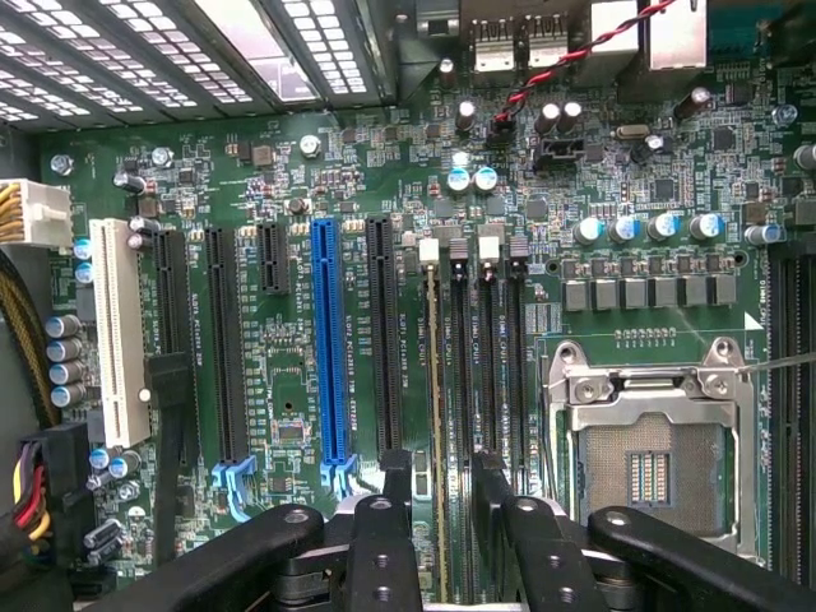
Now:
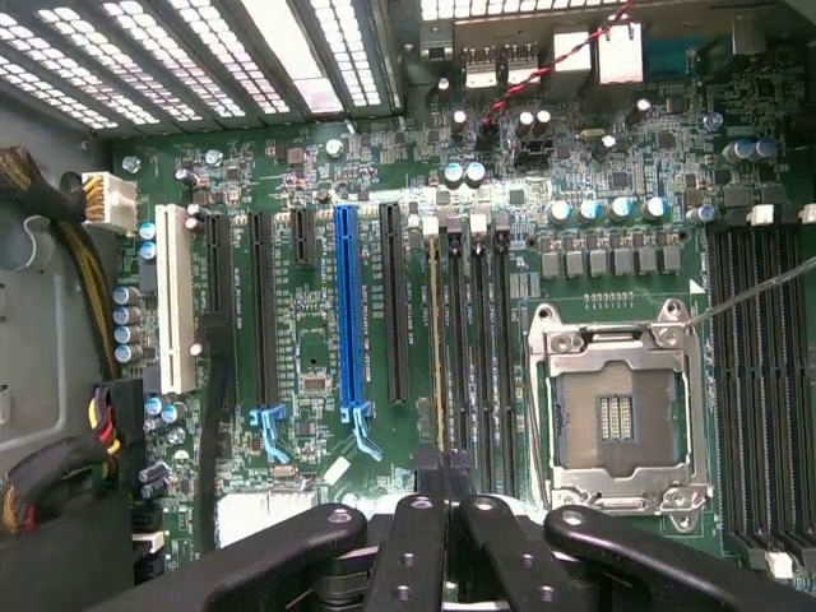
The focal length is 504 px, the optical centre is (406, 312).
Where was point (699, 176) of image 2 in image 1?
[763, 185]
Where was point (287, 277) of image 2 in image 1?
[255, 305]
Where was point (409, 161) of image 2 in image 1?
[403, 163]
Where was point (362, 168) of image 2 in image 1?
[345, 172]
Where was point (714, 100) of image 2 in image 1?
[787, 87]
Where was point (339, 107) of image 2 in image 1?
[316, 94]
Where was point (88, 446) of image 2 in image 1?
[2, 536]
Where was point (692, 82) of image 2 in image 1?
[760, 64]
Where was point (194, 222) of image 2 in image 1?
[139, 240]
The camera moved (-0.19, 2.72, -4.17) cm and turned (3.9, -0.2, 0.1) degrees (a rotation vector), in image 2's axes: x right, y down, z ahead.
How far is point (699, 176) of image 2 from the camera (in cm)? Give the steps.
In image 1: (763, 185)
Lens distortion: small
With the camera's turn undone = (763, 185) rotated by (-3.9, 0.2, -0.1) degrees = (760, 220)
Shift in x = 760 − 699 = 61 px
Pixels from centre = 760 − 406 = 354 px
Depth = (focal length × move right − pixels from centre × move ahead) / shift = (504 × (-0.19) − 354 × (-4.17)) / 61 = (-95.76 − (-1476.18)) / 61 = 1380.42 / 61 = 22.6 cm
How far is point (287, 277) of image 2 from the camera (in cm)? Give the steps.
In image 1: (255, 305)
Lens distortion: small
With the camera's turn undone = (255, 305) rotated by (-3.9, 0.2, -0.1) degrees = (257, 340)
Shift in y = 340 − 277 = 63 px
Pixels from centre = 340 − 312 = 28 px
Depth = (focal length × move down − pixels from centre × move ahead) / shift = (504 × 2.72 − 28 × (-4.17)) / 63 = (1370.88 − (-116.76)) / 63 = 1487.64 / 63 = 23.6 cm
